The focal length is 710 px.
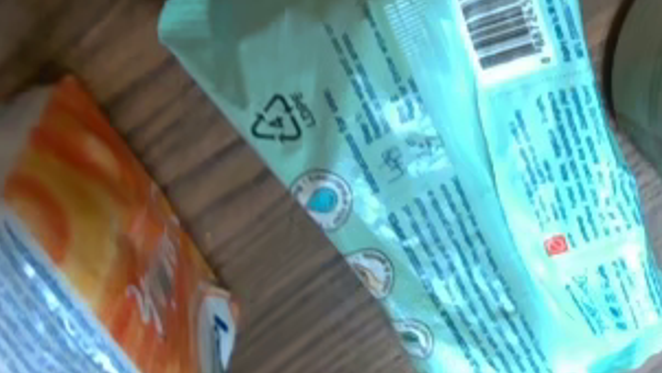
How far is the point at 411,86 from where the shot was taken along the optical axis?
0.449 feet

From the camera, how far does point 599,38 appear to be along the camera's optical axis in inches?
6.20

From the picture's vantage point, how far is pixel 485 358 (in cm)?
15.9

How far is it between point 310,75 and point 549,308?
7.4cm

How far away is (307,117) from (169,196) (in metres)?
0.047

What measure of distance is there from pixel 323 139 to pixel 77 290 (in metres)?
0.050

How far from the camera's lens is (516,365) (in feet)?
0.526

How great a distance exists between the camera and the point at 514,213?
147 mm

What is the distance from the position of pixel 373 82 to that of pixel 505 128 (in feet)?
0.091

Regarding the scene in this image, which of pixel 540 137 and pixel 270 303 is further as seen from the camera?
pixel 270 303

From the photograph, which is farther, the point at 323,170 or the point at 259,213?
the point at 259,213

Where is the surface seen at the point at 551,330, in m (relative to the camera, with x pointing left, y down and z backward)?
(-0.051, 0.033, -0.158)

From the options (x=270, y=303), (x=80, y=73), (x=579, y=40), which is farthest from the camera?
(x=270, y=303)

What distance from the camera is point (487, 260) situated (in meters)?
0.150

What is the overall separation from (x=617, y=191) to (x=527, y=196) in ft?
0.069

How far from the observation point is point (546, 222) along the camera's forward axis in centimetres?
14.8

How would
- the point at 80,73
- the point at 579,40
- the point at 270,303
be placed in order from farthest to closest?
the point at 270,303 > the point at 80,73 > the point at 579,40

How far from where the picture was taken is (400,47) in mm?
134

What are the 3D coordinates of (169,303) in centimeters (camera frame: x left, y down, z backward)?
(3.0, 2.3, -14.3)

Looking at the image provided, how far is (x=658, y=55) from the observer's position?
0.135 metres

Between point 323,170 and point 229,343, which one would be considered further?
point 229,343

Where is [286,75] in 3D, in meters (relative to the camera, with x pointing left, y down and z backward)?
(0.008, -0.021, -0.137)

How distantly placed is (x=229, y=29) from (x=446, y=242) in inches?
2.35
